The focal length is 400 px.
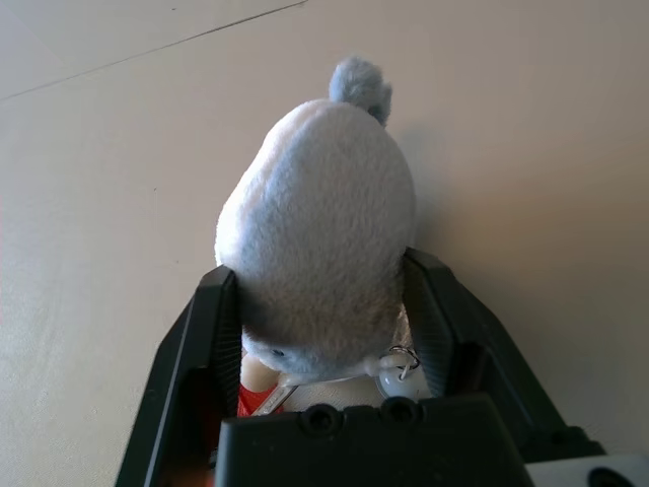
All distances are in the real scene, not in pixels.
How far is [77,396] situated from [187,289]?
7.8 centimetres

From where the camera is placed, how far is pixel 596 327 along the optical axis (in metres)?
0.142

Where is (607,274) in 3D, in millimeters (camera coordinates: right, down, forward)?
(108, 12, 148)

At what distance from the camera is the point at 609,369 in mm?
135

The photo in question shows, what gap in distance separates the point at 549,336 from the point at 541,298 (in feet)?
0.048

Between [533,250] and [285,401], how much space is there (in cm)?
12.1

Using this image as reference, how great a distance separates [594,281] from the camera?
148 mm

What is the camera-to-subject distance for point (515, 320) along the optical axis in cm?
15.4

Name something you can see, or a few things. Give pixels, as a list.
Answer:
- white fluffy pouch [319, 245]

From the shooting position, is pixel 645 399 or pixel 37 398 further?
pixel 37 398

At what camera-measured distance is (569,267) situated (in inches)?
6.05

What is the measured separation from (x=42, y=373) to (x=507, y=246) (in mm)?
250

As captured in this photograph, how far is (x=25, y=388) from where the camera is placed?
219 millimetres

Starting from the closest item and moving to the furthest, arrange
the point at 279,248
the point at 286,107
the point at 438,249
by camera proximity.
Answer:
the point at 279,248 → the point at 438,249 → the point at 286,107

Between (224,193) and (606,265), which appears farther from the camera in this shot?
(224,193)

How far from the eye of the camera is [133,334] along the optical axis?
0.693ft

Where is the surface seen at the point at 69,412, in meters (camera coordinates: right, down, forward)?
(-0.127, 0.087, 0.202)

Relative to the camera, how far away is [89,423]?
195 millimetres
